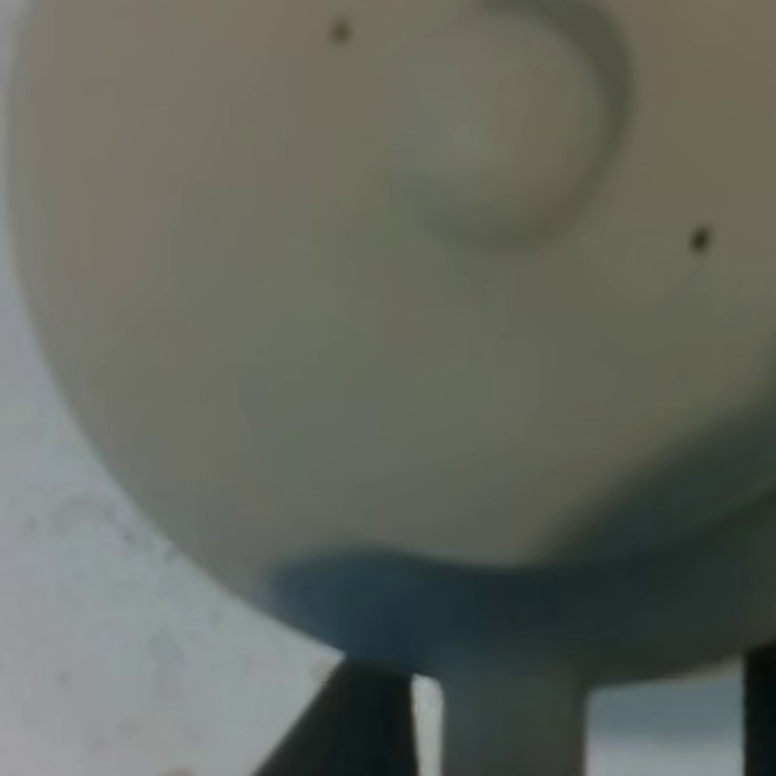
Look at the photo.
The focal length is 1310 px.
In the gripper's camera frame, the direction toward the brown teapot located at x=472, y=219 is up.
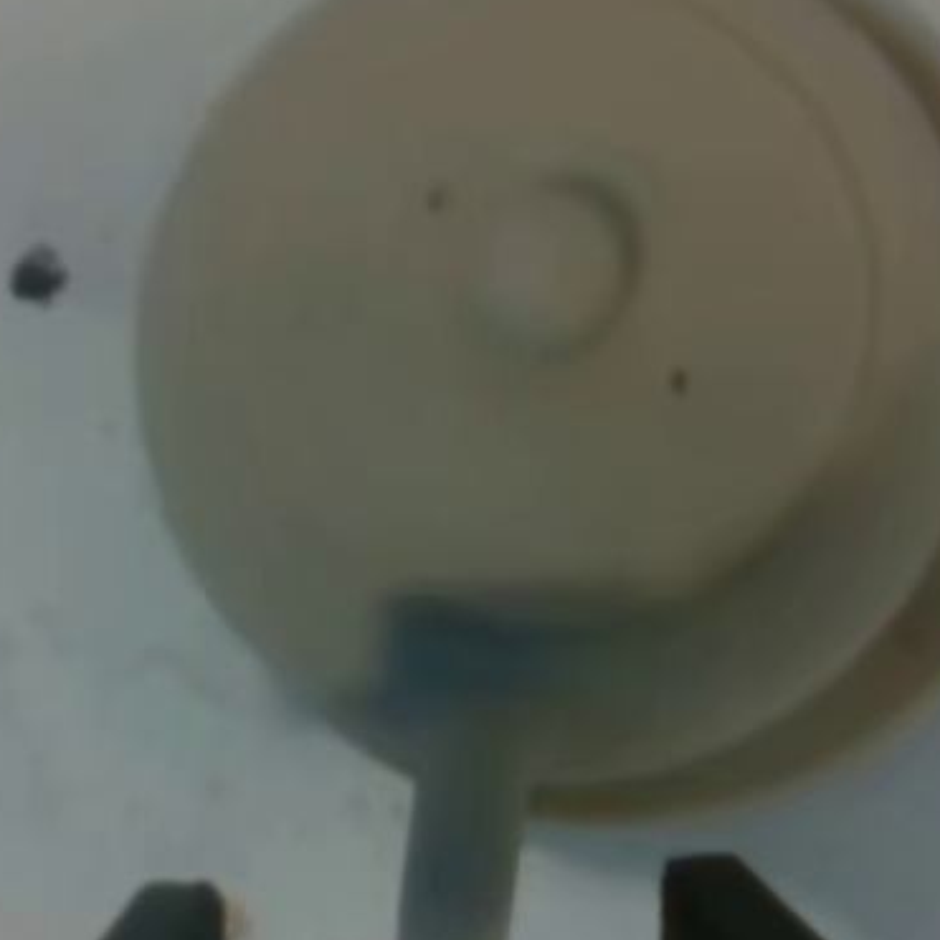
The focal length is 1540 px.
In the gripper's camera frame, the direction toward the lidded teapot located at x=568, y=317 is up.
